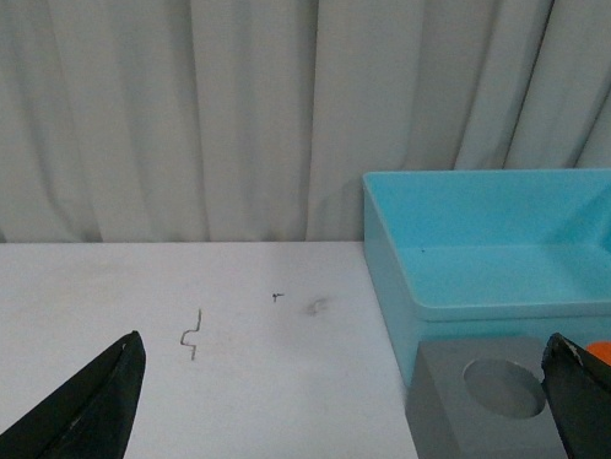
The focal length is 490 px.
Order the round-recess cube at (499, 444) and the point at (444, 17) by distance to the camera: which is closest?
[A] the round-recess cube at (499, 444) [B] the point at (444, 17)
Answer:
A
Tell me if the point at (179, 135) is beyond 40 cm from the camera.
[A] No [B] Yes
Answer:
B
